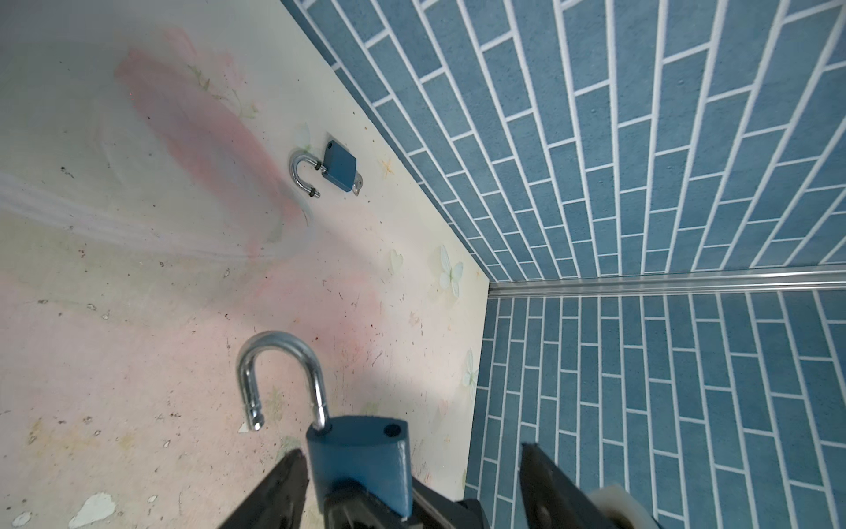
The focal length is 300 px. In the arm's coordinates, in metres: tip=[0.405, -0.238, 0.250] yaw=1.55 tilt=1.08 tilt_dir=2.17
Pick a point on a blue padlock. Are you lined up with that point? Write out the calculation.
Blue padlock: at (359, 450)
Going straight down, the gripper lands at: (368, 448)
Error right in the picture ≈ -0.002 m
Error up in the picture ≈ -0.001 m
Picture right, in the arm's axes = (cos(yaw), sin(yaw)) = (cos(1.55), sin(1.55)) = (0.021, 1.000)
Picture up, in the arm's axes = (-sin(yaw), cos(yaw)) = (-1.000, 0.021)
Move = error right · picture right + error up · picture up = -0.002 · (0.021, 1.000) + (-0.001) · (-1.000, 0.021) = (0.001, -0.002) m
Target = tip + move = (0.405, -0.238) + (0.001, -0.002) = (0.406, -0.240) m
Length of the move = √(0.001² + (-0.002)²) = 0.002 m
Lined up (within 0.02 m)? 0.002 < 0.02, so yes
